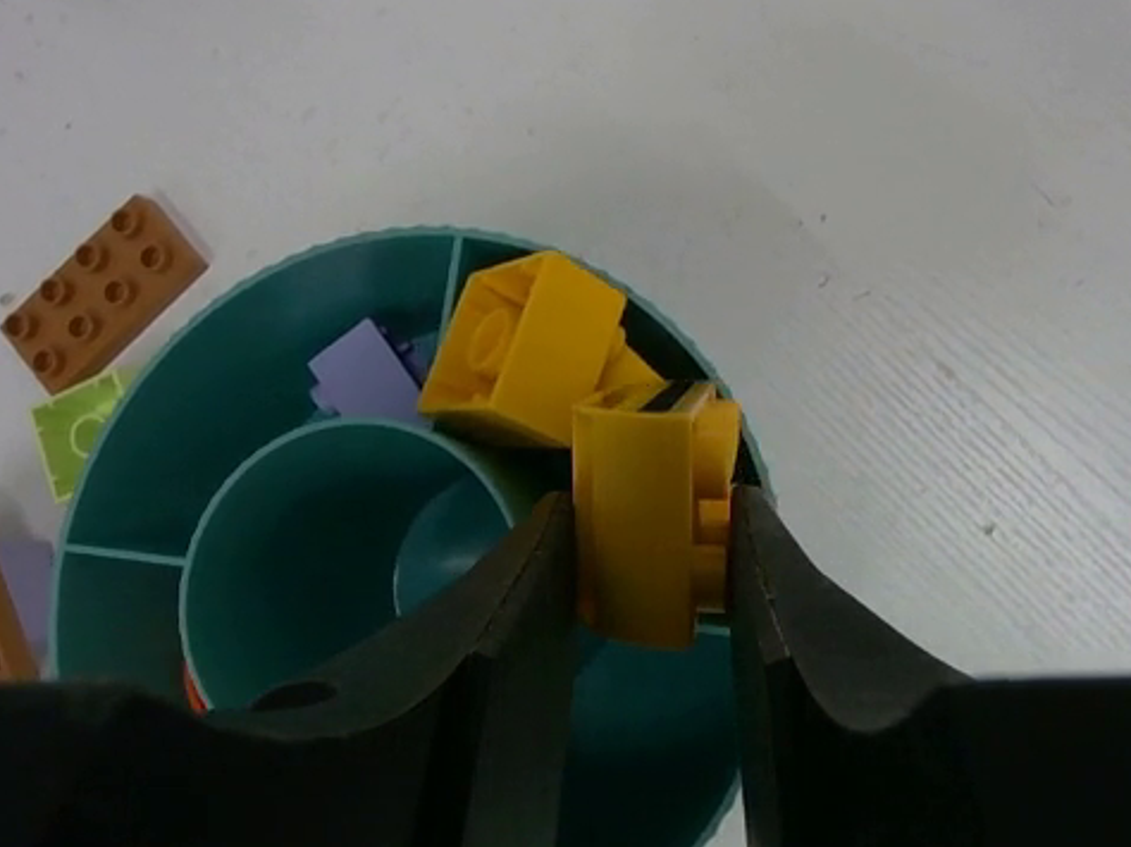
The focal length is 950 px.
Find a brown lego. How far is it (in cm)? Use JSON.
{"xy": [137, 263], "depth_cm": 29.5}
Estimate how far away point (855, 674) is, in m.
0.08
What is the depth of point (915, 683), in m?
0.07
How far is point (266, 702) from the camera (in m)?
0.07
